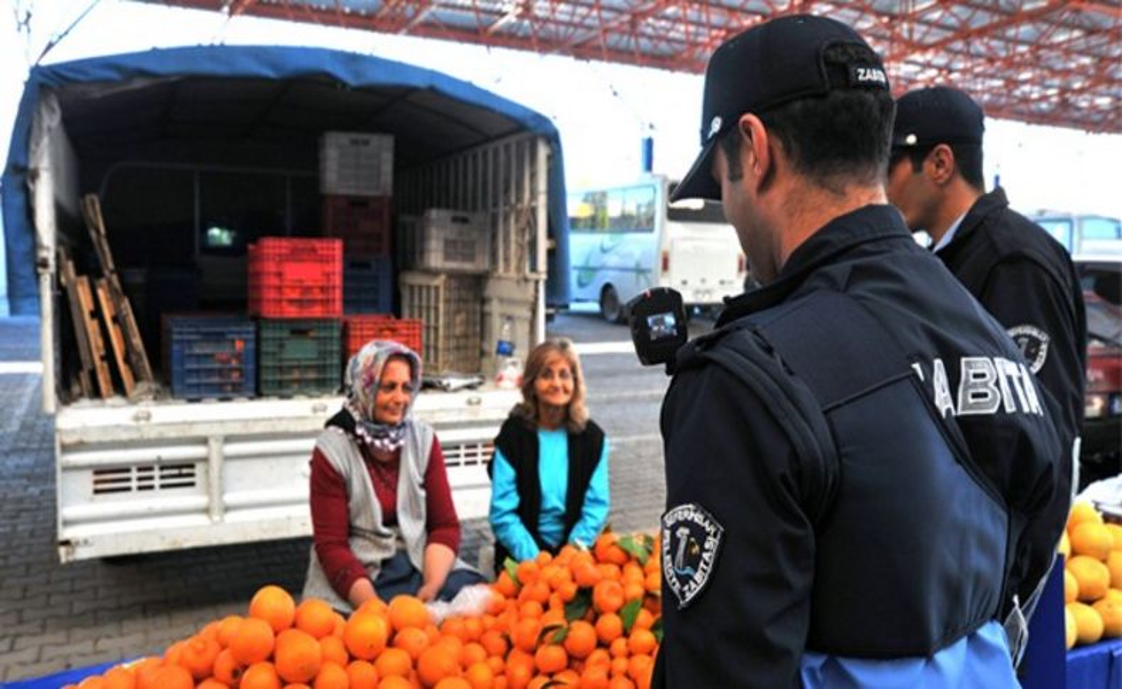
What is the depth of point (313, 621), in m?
2.47
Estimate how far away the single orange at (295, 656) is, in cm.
228.7
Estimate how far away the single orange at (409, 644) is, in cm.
250.4
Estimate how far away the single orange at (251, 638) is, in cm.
230.5
